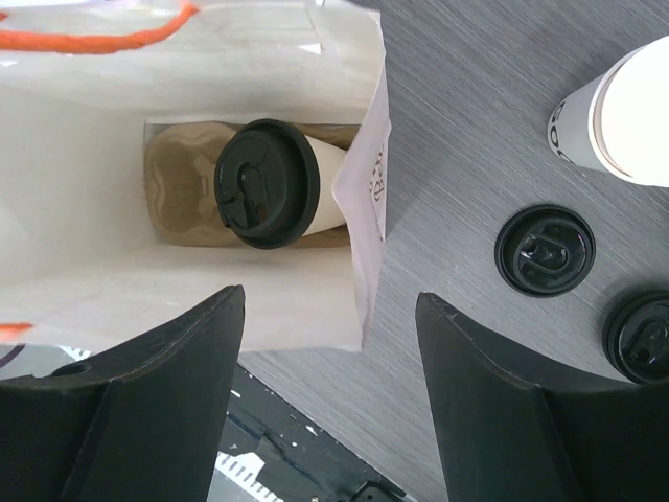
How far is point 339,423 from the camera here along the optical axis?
45.3 cm

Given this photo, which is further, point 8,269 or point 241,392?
point 241,392

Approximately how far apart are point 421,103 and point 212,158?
0.639 ft

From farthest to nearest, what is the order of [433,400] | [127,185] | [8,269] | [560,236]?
1. [560,236]
2. [127,185]
3. [8,269]
4. [433,400]

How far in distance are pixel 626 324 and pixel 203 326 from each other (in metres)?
0.394

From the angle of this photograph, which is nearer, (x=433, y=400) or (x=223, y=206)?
(x=433, y=400)

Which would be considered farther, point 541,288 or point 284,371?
point 284,371

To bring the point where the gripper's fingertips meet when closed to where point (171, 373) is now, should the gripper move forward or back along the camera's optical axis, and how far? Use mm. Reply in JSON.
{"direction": "back", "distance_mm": 64}

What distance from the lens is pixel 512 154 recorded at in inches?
14.80

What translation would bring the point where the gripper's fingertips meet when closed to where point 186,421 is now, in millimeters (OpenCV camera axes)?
(-32, 22, -56)

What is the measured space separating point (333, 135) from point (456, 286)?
0.191 metres

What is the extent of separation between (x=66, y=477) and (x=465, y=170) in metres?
0.379

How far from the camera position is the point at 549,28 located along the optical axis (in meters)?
0.351

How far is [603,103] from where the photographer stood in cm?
24.6

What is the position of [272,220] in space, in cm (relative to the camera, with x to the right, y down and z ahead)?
(-4.0, -1.9, 25.9)

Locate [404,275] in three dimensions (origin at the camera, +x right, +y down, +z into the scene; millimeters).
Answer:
(68, 25, 411)

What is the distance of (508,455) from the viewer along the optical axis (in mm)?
72

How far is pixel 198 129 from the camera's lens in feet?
1.124

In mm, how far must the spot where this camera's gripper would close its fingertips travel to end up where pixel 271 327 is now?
51

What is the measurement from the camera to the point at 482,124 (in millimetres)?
374

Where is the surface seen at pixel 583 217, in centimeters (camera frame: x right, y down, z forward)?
(23.2, -3.1, 38.0)

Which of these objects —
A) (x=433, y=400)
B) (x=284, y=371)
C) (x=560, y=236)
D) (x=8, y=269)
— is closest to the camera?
(x=433, y=400)

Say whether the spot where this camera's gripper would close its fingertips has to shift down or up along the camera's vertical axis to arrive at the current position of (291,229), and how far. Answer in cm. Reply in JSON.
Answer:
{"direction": "up", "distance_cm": 3.2}

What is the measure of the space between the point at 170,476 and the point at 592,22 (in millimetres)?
438

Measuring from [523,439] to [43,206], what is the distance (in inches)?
11.73

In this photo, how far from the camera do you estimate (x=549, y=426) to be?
5.8cm

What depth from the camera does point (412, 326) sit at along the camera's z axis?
421 millimetres
